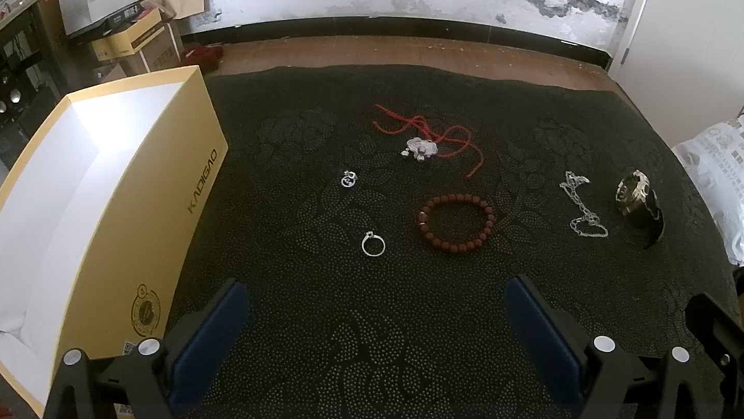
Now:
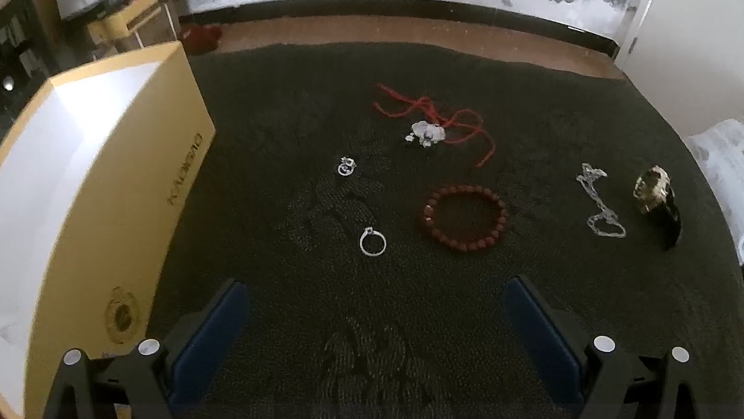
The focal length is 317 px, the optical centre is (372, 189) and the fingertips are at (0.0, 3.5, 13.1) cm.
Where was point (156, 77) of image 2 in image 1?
[177, 97]
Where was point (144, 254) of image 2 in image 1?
[165, 256]
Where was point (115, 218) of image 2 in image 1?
[142, 222]
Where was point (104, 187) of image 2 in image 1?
[133, 195]
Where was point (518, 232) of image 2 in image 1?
[506, 235]
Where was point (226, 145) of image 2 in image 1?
[235, 158]
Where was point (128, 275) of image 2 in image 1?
[151, 275]
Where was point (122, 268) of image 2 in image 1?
[146, 268]
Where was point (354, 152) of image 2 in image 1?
[356, 165]
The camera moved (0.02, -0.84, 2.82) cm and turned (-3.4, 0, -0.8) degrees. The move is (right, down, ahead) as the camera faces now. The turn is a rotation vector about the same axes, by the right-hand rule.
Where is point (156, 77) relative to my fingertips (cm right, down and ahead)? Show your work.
Same point in image 1: (177, 97)
Lens distortion: too large to triangulate
Depth ≈ 18.3 cm
Right of the camera ≈ -16.0 cm
Down from the camera ≈ -8.3 cm
From the fingertips = (right, down, depth) - fingertips = (-16.0, -8.3, 18.3) - (0.0, 3.5, 13.1) = (-16.0, -11.8, 5.2) cm
Between the fingers? no
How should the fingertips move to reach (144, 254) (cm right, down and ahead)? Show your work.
Same point in image 1: (165, 256)
Lens distortion: too large to triangulate
Depth ≈ 18.3 cm
Right of the camera ≈ -16.6 cm
Down from the camera ≈ 4.7 cm
From the fingertips = (right, down, depth) - fingertips = (-16.6, 4.7, 18.3) - (0.0, 3.5, 13.1) = (-16.6, 1.2, 5.2) cm
Between the fingers? no
